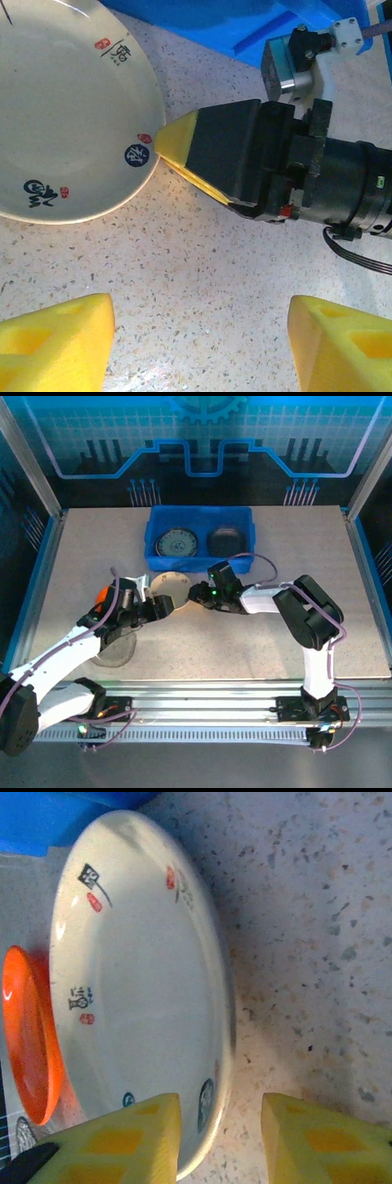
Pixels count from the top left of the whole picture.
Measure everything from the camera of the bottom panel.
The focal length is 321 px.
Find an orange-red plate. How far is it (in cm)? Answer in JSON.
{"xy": [31, 1037], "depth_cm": 29.2}
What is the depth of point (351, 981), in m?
0.078
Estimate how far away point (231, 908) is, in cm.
10.5
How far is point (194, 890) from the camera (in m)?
0.091
